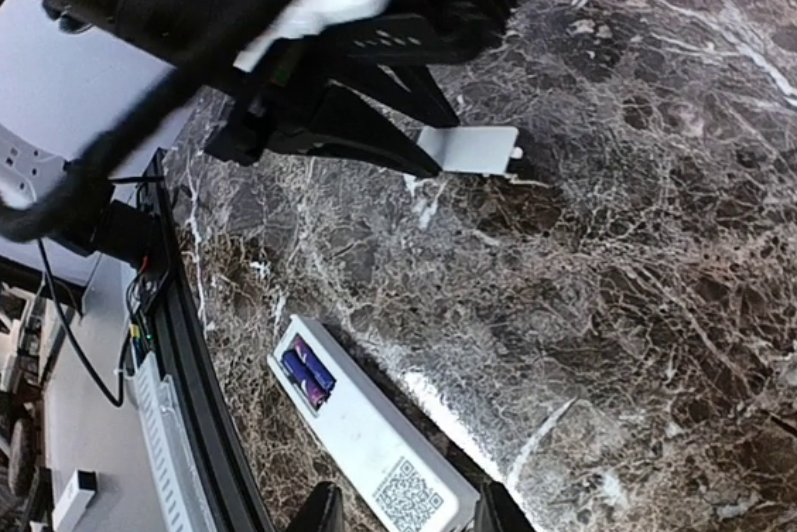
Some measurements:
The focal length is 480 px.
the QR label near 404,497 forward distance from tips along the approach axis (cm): 6.0
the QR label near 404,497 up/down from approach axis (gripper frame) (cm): down by 7.9
